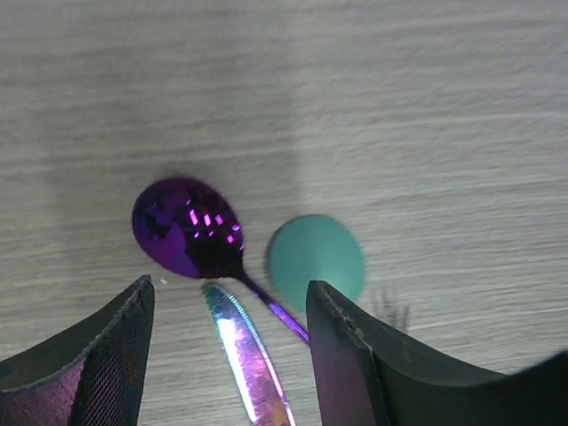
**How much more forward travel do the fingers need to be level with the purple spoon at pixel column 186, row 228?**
approximately 1.5in

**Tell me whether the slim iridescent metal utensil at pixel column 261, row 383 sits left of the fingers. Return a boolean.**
false

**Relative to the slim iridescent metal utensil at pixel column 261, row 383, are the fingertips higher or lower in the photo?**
higher

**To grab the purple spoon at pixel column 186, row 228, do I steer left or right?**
left

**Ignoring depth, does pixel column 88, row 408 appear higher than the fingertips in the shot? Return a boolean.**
false

